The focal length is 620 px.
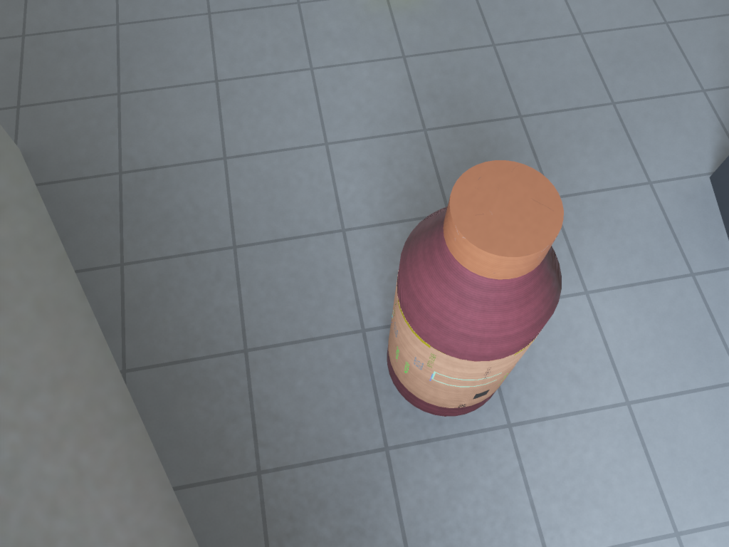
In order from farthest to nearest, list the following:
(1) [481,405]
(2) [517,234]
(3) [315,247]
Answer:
1. (3) [315,247]
2. (1) [481,405]
3. (2) [517,234]

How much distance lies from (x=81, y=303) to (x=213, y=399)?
2.77 inches

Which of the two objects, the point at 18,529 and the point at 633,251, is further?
the point at 633,251

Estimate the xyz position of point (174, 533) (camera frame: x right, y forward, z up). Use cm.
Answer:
(-6.5, 21.6, -9.0)

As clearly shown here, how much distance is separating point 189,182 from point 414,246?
16.5 centimetres

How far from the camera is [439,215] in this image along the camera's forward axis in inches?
7.52

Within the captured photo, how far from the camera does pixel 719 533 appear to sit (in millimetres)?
247

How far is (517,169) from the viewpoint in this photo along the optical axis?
170 mm

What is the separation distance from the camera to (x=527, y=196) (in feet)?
0.544

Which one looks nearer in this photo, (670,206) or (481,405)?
(481,405)

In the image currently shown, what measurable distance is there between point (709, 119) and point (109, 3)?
34.9 cm

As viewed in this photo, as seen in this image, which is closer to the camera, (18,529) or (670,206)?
(18,529)

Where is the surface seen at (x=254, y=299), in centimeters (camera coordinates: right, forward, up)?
(-5.1, 28.8, -1.2)

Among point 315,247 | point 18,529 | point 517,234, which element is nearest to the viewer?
point 18,529

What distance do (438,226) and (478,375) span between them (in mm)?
59

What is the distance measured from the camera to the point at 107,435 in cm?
19.7

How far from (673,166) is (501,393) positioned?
157 millimetres

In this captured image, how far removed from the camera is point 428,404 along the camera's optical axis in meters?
0.255

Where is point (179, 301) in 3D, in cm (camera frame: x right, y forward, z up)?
(-8.5, 28.7, -1.3)

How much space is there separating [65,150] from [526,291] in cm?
25.8

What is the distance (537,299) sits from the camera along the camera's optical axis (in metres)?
0.182

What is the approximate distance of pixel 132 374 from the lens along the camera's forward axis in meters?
0.272

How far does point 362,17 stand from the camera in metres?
0.369
